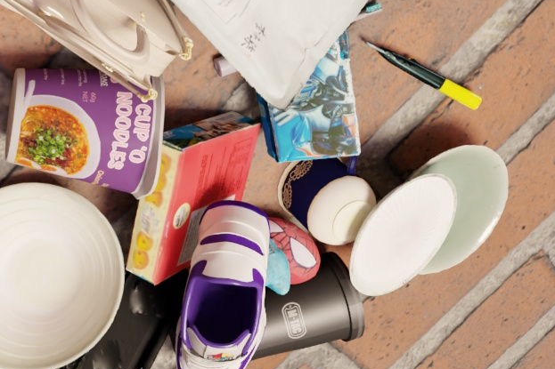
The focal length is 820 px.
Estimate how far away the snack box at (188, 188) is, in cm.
80.5
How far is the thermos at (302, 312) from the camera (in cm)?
93.6
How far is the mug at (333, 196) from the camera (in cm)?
88.7
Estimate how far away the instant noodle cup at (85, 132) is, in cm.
72.0
